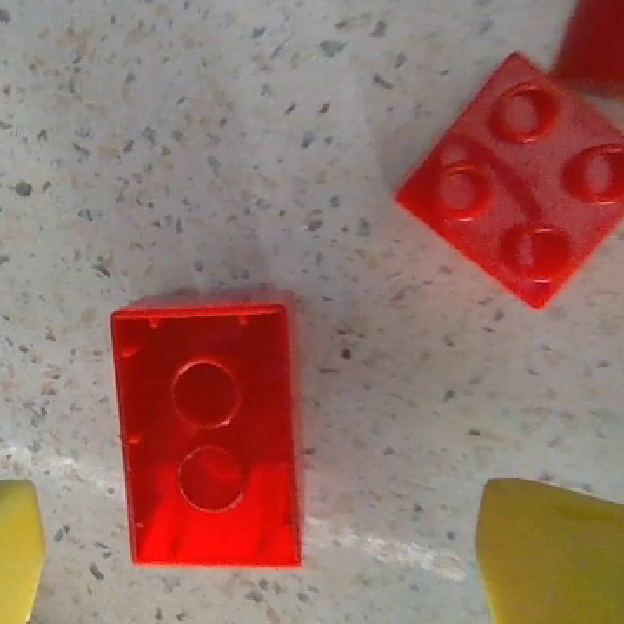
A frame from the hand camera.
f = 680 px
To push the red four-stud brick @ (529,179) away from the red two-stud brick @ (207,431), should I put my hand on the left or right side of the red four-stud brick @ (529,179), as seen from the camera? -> left
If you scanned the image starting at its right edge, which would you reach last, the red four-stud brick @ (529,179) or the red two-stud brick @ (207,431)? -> the red two-stud brick
